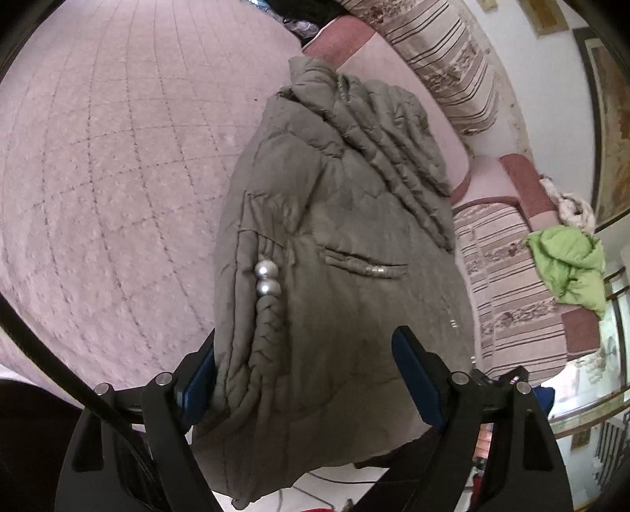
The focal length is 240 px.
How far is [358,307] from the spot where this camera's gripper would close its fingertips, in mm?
58

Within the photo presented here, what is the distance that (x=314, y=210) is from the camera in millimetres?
183

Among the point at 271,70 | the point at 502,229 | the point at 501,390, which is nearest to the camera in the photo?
the point at 501,390

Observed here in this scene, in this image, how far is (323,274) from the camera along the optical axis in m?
0.162

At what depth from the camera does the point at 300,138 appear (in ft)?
0.625

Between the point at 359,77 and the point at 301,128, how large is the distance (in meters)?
0.528

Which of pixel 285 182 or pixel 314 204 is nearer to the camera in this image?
pixel 285 182

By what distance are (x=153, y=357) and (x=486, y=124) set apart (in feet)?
3.394

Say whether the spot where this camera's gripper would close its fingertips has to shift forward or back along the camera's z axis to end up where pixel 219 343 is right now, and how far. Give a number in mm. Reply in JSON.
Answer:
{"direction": "back", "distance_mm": 41}

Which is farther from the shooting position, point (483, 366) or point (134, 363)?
point (483, 366)

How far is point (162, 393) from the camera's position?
0.192ft

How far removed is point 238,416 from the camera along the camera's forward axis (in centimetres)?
8.1

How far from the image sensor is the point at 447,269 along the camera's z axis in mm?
419

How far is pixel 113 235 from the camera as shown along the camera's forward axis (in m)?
0.098

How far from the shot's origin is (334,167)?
0.219m

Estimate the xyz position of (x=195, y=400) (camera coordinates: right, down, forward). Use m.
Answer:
(-0.041, 0.047, 0.067)

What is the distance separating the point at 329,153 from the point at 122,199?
18.8cm

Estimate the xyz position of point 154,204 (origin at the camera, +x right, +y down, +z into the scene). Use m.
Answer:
(-0.096, -0.036, 0.121)

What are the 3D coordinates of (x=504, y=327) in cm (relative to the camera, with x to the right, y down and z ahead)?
(65.0, 21.8, 62.3)

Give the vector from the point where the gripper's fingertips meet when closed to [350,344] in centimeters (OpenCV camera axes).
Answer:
(2.4, 1.9, 2.6)

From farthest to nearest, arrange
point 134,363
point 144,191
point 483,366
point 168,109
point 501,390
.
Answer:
point 483,366 → point 168,109 → point 144,191 → point 134,363 → point 501,390

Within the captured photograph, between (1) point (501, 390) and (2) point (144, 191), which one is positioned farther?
(2) point (144, 191)

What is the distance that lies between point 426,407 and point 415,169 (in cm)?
39.8

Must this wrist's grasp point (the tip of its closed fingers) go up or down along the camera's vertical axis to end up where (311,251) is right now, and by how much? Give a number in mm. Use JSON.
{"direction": "up", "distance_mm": 43}

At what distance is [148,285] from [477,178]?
1221 millimetres

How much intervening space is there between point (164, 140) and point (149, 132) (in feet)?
0.047

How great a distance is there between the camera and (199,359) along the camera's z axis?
0.265ft
